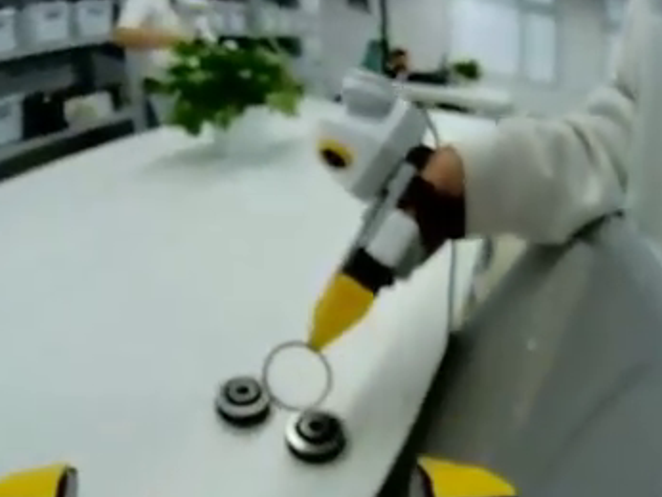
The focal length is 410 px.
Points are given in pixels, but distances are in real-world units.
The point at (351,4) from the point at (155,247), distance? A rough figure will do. about 1954 millimetres
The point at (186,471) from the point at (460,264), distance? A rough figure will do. about 419 millimetres
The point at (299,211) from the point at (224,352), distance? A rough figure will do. about 347 millimetres
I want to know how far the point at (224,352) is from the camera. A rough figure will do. about 355 millimetres
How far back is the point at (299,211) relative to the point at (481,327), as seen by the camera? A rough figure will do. about 289 millimetres
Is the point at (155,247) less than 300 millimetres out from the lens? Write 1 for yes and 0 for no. 0
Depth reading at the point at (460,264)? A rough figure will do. about 530 millimetres
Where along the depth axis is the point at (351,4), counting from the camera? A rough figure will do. about 1925 millimetres
